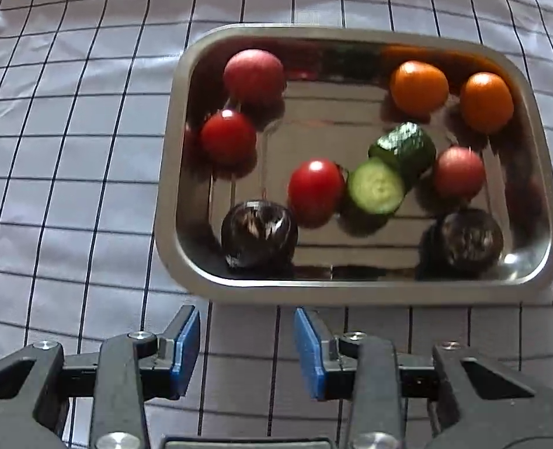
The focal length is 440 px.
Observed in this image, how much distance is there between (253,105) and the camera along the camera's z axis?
0.295 metres

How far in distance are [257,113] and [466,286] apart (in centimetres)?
17.7

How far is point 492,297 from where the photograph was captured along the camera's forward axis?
0.229 m

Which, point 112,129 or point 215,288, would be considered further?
point 112,129

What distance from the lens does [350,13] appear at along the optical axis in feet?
1.066

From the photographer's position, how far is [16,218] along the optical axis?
270 mm

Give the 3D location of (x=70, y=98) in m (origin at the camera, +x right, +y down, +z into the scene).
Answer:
(-0.157, -0.097, 0.298)

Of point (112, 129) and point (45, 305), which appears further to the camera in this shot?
point (112, 129)

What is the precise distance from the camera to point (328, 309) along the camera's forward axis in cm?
25.9

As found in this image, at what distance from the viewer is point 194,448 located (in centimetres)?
6.0

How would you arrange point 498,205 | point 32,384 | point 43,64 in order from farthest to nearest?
point 43,64 → point 498,205 → point 32,384

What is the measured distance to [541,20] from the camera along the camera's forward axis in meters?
0.332

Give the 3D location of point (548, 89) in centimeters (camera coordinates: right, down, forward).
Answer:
(23.7, -11.4, 31.0)

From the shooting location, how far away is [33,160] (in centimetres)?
28.3

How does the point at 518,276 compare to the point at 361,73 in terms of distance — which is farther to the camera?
the point at 361,73

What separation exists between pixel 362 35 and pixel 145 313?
234 millimetres

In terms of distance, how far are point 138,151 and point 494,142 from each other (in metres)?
0.257

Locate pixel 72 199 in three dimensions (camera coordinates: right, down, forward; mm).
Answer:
(-140, -17, 276)

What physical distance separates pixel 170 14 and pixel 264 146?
5.81 inches

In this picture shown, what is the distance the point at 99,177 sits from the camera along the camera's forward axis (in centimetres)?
28.0

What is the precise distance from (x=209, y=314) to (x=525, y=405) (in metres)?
0.210

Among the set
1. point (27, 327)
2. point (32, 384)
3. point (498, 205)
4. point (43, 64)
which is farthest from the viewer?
point (43, 64)

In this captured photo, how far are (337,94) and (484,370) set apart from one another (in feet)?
0.810
